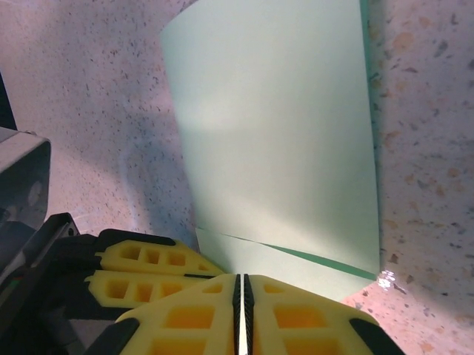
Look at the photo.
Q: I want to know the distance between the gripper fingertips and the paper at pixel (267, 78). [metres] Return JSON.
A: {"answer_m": 0.074}
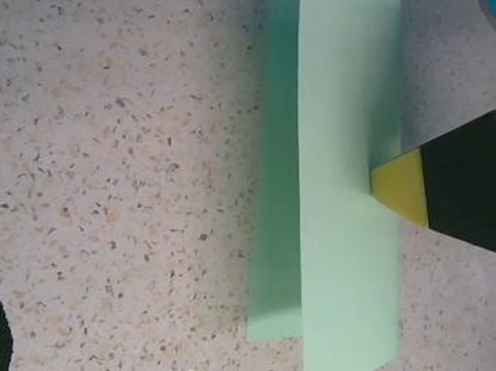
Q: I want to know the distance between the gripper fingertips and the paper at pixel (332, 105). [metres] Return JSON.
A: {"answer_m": 0.170}
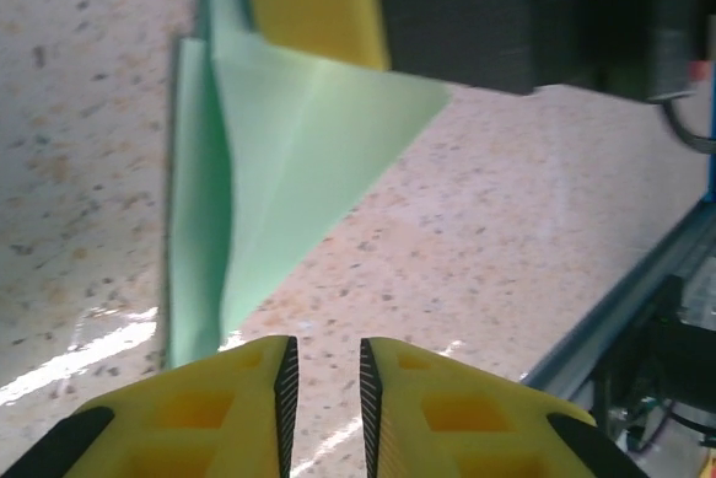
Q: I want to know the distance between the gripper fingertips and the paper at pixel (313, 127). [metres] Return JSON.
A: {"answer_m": 0.079}
